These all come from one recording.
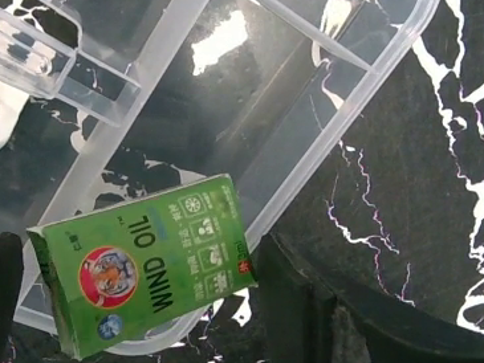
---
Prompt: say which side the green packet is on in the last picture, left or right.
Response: left

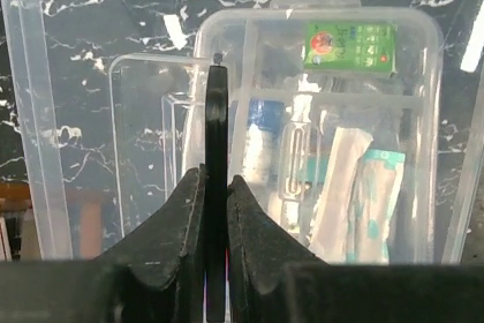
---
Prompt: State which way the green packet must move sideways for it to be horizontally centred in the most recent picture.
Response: left

